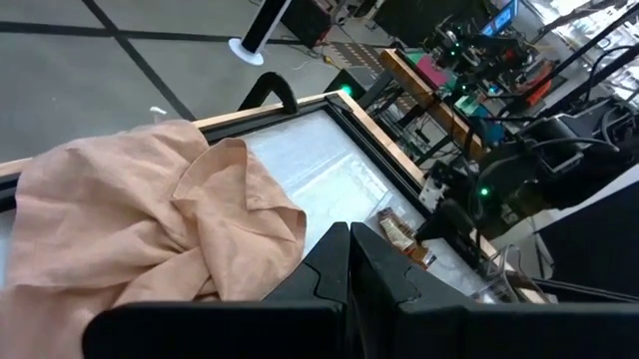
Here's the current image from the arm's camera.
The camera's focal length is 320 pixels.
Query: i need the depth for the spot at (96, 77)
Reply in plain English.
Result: 1.52 m from the camera.
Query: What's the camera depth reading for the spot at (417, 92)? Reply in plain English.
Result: I'd estimate 1.63 m.
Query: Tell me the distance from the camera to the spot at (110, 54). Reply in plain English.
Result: Its depth is about 1.67 m.
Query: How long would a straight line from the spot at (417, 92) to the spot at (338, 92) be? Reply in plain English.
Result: Straight line: 0.93 m.
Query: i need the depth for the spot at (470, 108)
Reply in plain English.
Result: Roughly 1.88 m from the viewpoint.
